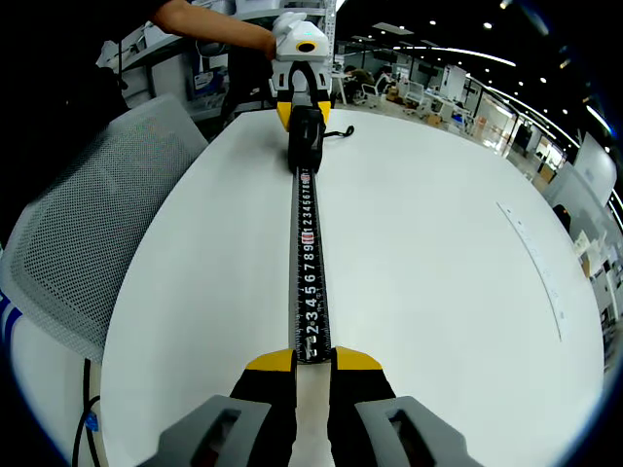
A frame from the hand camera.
camera depth of the point at (347, 86) (cm): 275.5
the point at (346, 243) rearward offset from the point at (422, 339) (cm): 5.6
the point at (472, 184) depth (cm): 31.0
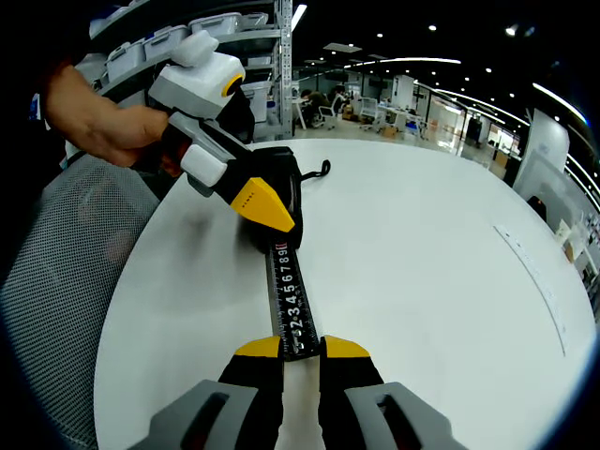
camera depth of the point at (141, 239) (cm): 20.3
the point at (228, 212) rearward offset from the point at (388, 283) (cm): 8.0
the point at (346, 288) depth (cm): 16.0
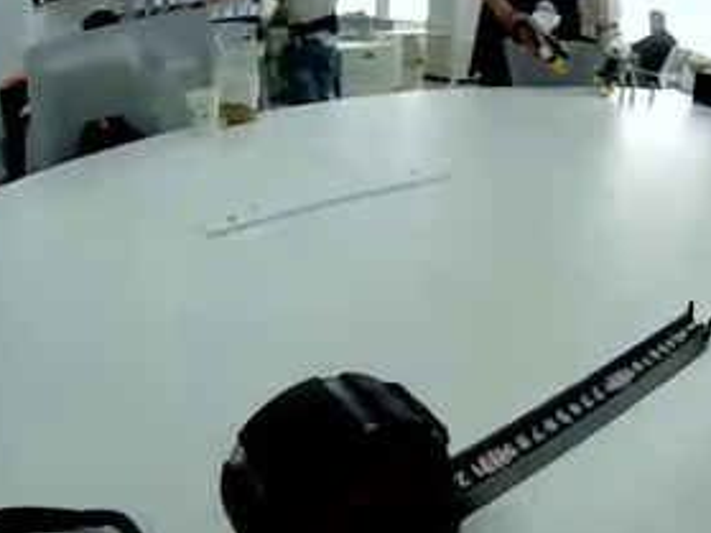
camera depth of the point at (314, 159) (cm): 75.6
the point at (59, 325) rearward offset from the point at (105, 391) (cm): 8.1
the point at (299, 49) depth (cm): 284.5
